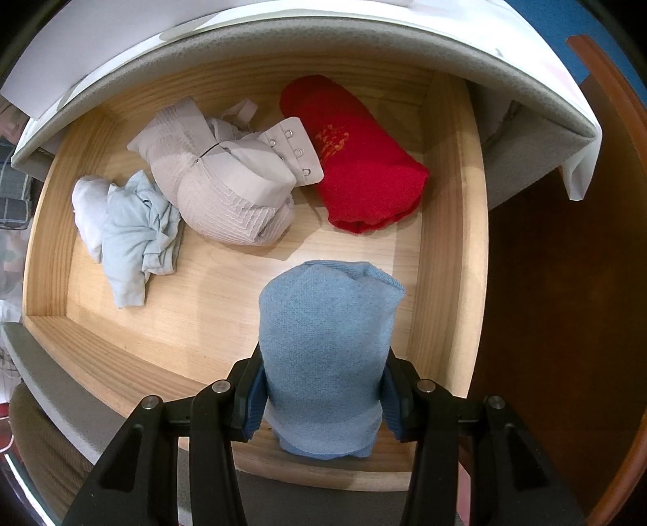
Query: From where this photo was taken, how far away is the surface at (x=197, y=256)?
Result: Close to 0.18 meters.
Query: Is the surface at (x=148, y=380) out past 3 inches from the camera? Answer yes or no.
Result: yes
